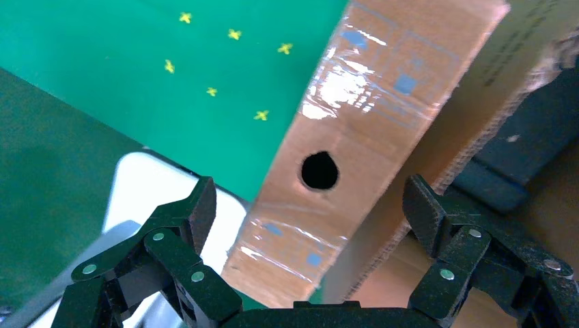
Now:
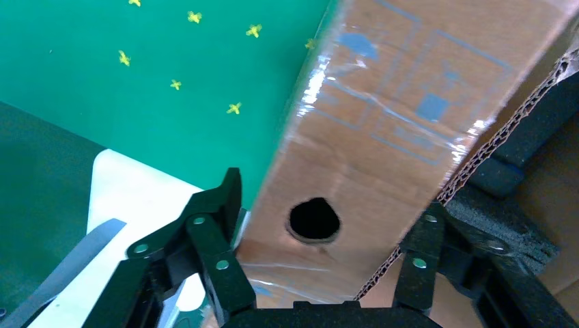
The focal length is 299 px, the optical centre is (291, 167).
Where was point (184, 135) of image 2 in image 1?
[214, 137]
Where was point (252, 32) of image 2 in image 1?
[283, 49]
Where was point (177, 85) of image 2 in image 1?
[212, 92]
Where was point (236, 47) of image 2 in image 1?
[268, 61]
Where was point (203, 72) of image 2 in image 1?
[237, 81]
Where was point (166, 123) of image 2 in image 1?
[199, 125]
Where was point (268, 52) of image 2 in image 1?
[296, 67]
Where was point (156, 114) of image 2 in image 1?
[191, 117]
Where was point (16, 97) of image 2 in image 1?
[70, 95]
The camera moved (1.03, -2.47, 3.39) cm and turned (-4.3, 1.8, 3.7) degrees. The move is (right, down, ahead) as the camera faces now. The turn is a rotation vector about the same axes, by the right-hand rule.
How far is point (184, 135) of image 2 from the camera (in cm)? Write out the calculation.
Match in image 1: (214, 137)
Lens distortion: small
Corrected for the turn = (214, 137) rotated by (4.3, -1.8, -3.7) degrees = (201, 119)
Parallax in x = 201 - 184 = 17 px
Pixels from centre = 201 - 291 = -90 px
Depth = (focal length * move right - pixels from centre * move ahead) / parallax = (299 * 1.03 - (-90) * 3.39) / 17 = (307.97 - (-305.1)) / 17 = 613.07 / 17 = 36.1 cm
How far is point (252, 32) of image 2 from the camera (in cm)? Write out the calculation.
Match in image 1: (283, 49)
Lens distortion: small
Corrected for the turn = (283, 49) rotated by (4.3, -1.8, -3.7) degrees = (265, 23)
Parallax in x = 265 - 252 = 13 px
Pixels from centre = 265 - 291 = -26 px
Depth = (focal length * move right - pixels from centre * move ahead) / parallax = (299 * 1.03 - (-26) * 3.39) / 13 = (307.97 - (-88.14)) / 13 = 396.11 / 13 = 30.5 cm
